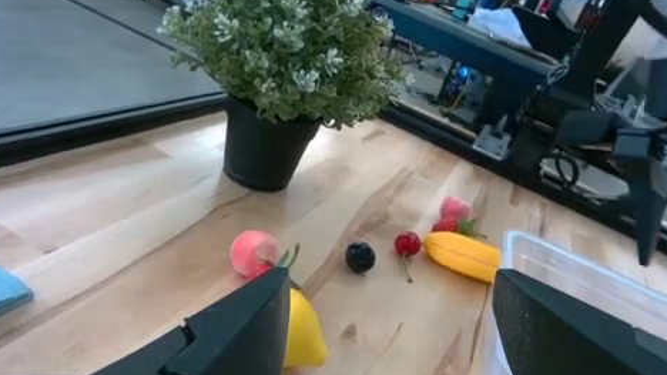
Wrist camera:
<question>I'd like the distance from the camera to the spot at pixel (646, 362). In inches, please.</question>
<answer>2.4 in</answer>
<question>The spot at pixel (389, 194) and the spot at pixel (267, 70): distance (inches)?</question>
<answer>9.8 in</answer>
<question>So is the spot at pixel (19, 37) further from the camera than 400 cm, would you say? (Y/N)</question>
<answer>N</answer>
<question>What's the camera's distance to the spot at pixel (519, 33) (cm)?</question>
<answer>119.2 cm</answer>
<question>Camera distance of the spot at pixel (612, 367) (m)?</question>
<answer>0.063 m</answer>
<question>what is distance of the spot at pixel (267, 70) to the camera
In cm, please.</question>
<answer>35.2 cm</answer>
